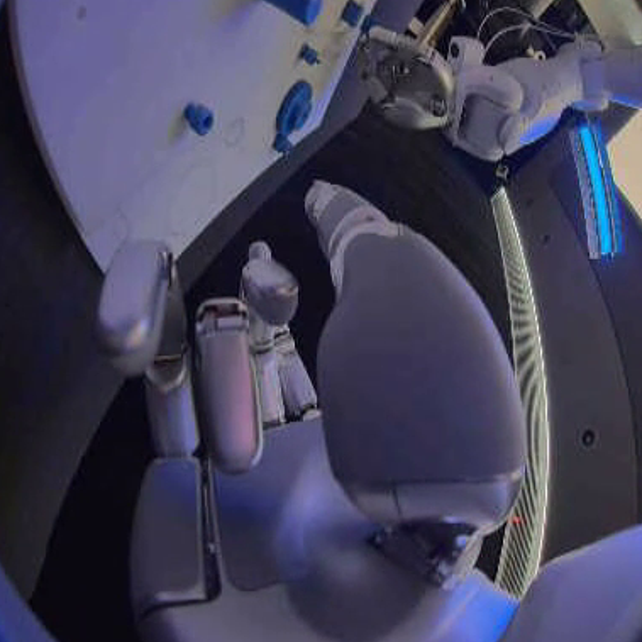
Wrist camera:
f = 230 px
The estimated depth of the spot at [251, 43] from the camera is 10 centimeters.
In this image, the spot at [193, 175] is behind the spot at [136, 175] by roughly 6 centimeters.
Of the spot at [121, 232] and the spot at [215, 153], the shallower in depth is the spot at [121, 232].
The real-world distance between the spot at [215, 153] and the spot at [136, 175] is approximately 8 centimeters.
